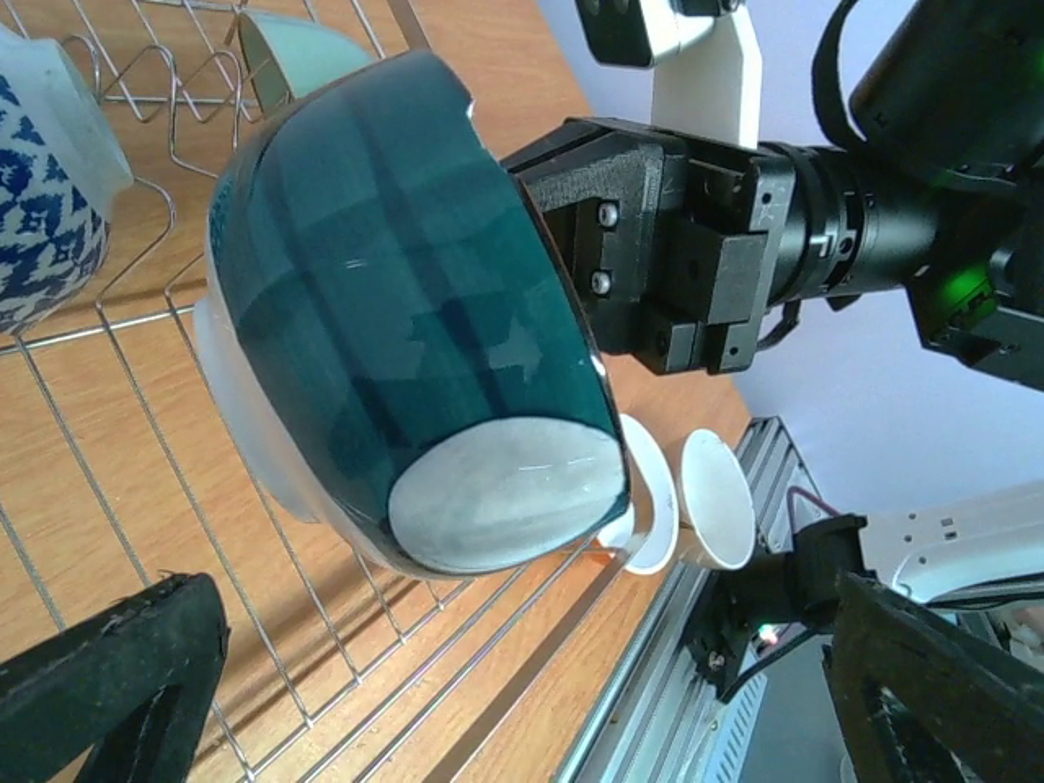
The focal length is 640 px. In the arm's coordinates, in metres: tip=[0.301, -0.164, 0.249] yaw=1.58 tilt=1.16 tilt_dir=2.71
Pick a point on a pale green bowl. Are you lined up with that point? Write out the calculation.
Pale green bowl: at (302, 48)
Spot straight below the gripper: (86, 688)
Offset right in the picture ~ -0.026 m (measured parallel to the ground, though from here the point appears right of the landing spot)
Offset up in the picture ~ 0.237 m
Picture right, in the arm's axes = (cos(yaw), sin(yaw)) = (cos(1.58), sin(1.58)) = (-0.009, 1.000)
Picture up, in the arm's axes = (-sin(yaw), cos(yaw)) = (-1.000, -0.009)
Move = offset right * picture right + offset up * picture up = -0.026 * (-0.009, 1.000) + 0.237 * (-1.000, -0.009) = (-0.237, -0.028) m
Goal = tip + move = (0.301, -0.164) + (-0.237, -0.028) = (0.064, -0.192) m
Distance to move = sqrt((-0.237)**2 + (-0.028)**2) = 0.239 m
Lined up (within 0.02 m)? 0.239 >= 0.02, so no
